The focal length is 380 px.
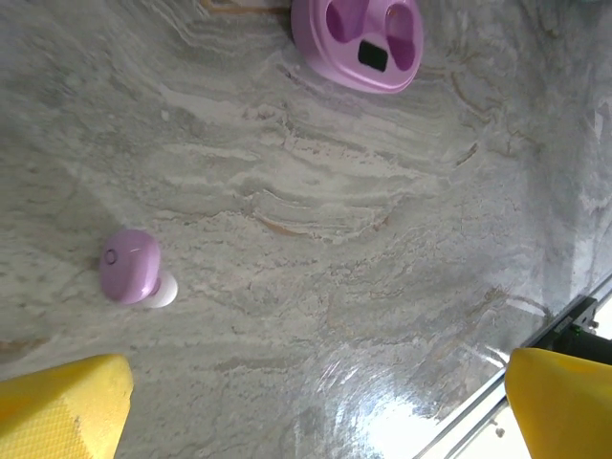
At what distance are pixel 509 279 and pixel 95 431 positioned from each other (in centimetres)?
30.4

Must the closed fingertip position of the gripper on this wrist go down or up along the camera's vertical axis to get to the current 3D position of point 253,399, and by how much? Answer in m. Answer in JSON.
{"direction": "down", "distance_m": 0.037}

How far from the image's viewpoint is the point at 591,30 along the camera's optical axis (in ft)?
0.991

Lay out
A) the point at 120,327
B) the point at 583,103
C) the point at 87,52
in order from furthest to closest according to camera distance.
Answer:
the point at 583,103
the point at 120,327
the point at 87,52

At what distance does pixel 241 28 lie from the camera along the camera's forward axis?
122mm

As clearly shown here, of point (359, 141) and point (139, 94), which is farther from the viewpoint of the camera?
point (359, 141)

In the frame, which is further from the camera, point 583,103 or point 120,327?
point 583,103

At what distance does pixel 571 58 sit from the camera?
0.291m

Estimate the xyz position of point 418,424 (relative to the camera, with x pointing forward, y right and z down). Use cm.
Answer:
(25.6, 7.4, 13.3)

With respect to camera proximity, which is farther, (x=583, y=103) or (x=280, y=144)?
(x=583, y=103)

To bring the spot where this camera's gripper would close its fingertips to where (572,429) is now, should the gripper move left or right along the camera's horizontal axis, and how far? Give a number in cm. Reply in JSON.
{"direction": "right", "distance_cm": 4.8}

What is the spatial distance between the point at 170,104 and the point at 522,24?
0.763 feet

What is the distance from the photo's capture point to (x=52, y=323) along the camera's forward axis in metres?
0.106

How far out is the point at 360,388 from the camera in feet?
0.673

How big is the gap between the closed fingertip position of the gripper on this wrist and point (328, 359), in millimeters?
95

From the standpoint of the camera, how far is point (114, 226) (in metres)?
0.111

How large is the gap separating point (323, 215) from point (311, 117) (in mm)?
41

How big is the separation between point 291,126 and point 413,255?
10.8 cm

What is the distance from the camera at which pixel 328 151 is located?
6.16 inches

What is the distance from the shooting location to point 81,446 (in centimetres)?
7.5

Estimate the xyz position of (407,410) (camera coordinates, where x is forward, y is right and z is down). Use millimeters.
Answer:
(243, 63, 118)

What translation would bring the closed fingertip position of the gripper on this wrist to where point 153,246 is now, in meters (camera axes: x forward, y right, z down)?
(0.016, -0.047, -0.030)

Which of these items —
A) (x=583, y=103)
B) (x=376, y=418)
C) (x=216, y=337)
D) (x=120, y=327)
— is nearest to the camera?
(x=120, y=327)

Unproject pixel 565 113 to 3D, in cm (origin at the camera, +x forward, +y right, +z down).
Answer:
(30.5, 20.9, -9.6)

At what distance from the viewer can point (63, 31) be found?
0.309 ft

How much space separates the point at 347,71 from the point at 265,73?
2.9 centimetres

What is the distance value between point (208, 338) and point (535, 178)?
10.87 inches
